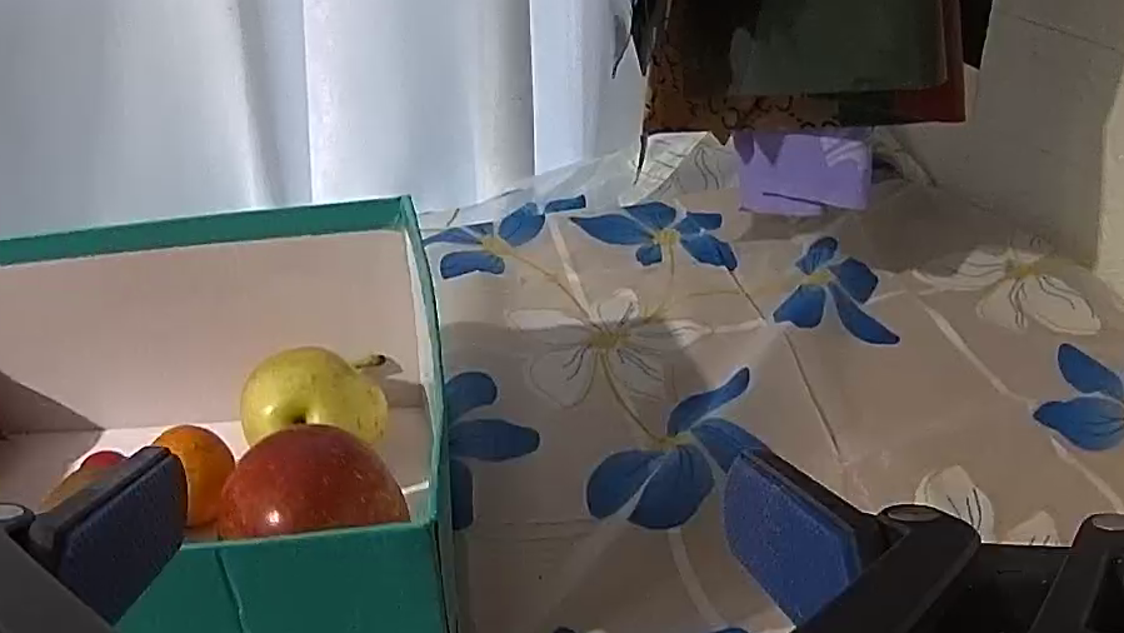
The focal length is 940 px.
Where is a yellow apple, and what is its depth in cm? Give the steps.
Location: (314, 390)
Opposite edges: (240, 396), (385, 397)
Size in pixels = √((385 − 240)² + (397 − 396)²) = 145 px
True size ≈ 6.0 cm
Distance from the camera = focal length × true size / size in pixels = 940 × 6.0 / 145 = 38.9 cm
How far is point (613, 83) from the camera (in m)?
0.636
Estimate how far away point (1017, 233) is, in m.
0.505
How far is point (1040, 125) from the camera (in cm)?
49.1
